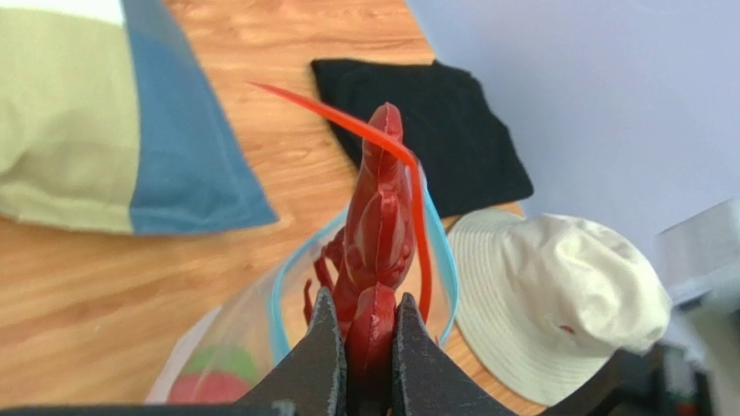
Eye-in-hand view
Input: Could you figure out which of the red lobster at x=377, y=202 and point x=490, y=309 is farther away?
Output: Point x=490, y=309.
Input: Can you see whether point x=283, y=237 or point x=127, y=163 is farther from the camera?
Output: Point x=283, y=237.
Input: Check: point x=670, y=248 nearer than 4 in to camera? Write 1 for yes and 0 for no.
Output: 0
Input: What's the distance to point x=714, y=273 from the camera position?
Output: 5.2 in.
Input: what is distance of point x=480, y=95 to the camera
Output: 30.8 in.
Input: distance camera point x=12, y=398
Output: 13.6 in.
